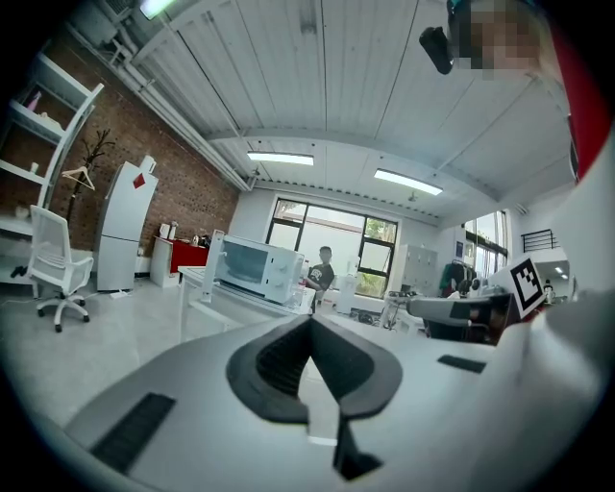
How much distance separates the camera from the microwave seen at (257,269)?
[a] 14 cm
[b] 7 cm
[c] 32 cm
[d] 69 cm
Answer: d
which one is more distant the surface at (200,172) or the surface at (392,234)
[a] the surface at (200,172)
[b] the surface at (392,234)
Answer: b
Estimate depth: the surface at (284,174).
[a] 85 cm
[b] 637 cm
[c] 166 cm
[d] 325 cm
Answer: d
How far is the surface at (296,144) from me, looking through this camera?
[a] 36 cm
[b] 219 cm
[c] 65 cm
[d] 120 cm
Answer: b
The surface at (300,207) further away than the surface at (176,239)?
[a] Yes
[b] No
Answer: a
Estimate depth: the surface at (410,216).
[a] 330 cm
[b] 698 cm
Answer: a
